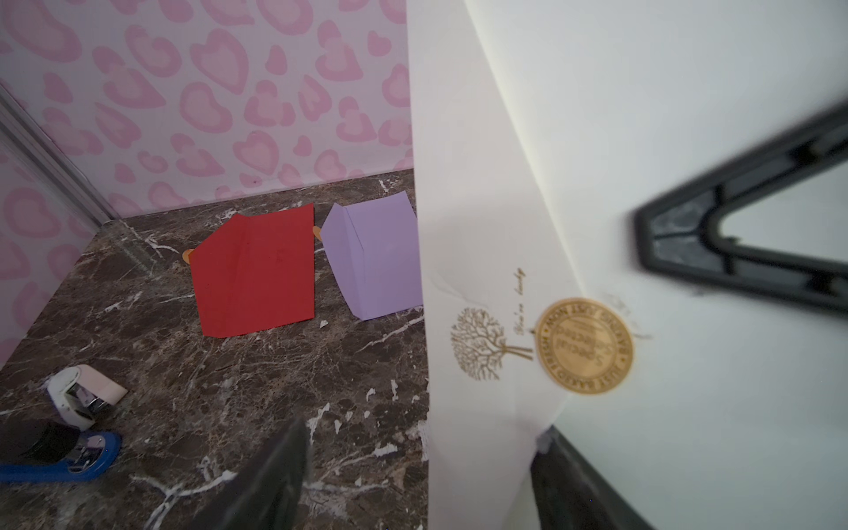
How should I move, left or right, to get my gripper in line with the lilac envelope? left
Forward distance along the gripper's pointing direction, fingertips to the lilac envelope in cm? 36.2 cm
